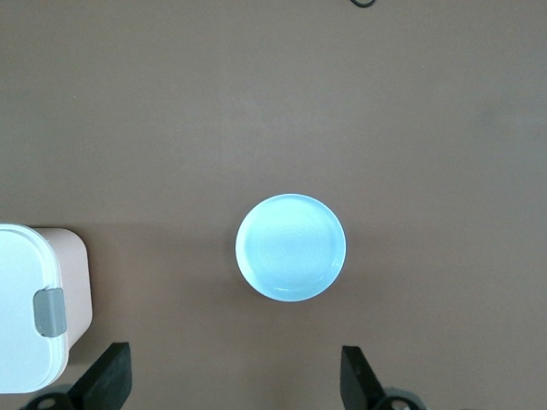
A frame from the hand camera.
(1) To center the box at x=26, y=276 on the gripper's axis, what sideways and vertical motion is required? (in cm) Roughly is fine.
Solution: You'd move 30 cm to the left and 5 cm down.
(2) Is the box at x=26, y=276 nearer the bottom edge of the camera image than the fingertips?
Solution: No.
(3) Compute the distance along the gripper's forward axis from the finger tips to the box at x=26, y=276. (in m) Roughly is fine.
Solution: About 0.31 m along the axis.
